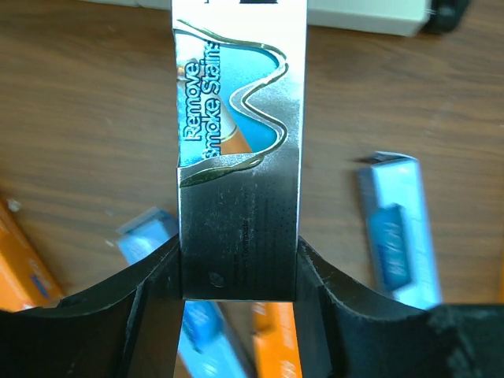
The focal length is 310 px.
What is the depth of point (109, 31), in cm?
25.8
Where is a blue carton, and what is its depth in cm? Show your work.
Position in the image: (390, 187)
Opposite edges: (368, 236), (429, 226)
Size in pixels = sqrt((429 - 368)**2 + (236 - 226)**2) = 62 px
Physical size ~ 4.6 cm
Depth = focal length * physical size / size in pixels = 310 * 4.6 / 62 = 23.0 cm
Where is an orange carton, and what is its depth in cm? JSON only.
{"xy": [28, 287], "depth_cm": 23.5}
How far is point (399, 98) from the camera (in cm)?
26.0
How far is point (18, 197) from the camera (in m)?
0.260
